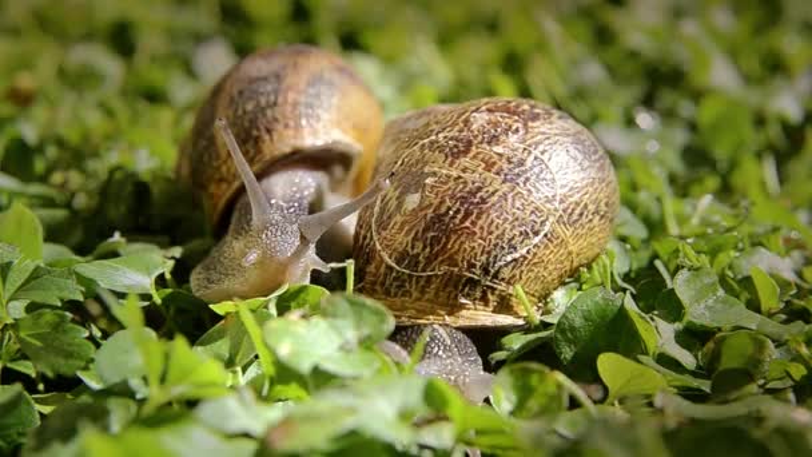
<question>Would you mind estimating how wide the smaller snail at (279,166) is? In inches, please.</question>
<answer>1in</answer>
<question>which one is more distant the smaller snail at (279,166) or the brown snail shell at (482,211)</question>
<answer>the smaller snail</answer>
